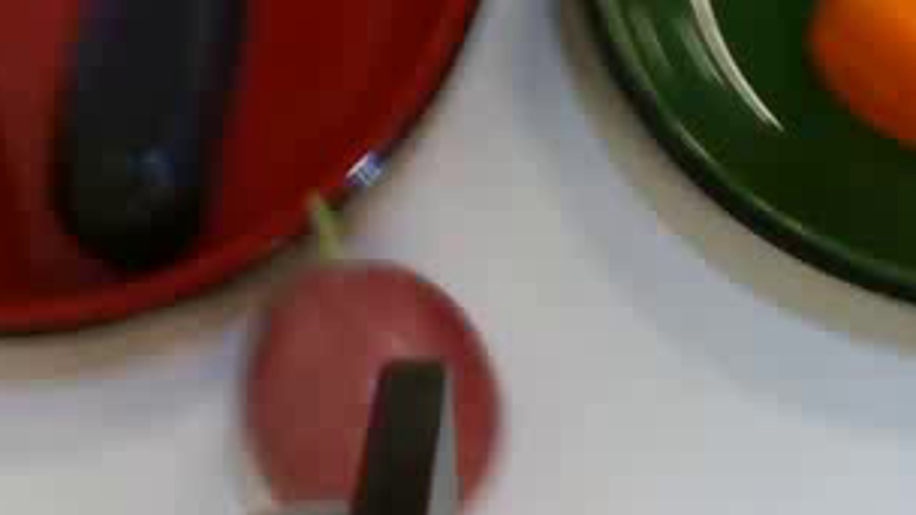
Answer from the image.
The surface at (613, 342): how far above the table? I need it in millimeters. 0 mm.
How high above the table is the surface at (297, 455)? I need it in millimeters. 42 mm.
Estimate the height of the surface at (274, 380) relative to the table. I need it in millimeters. 43 mm.
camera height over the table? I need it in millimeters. 451 mm.
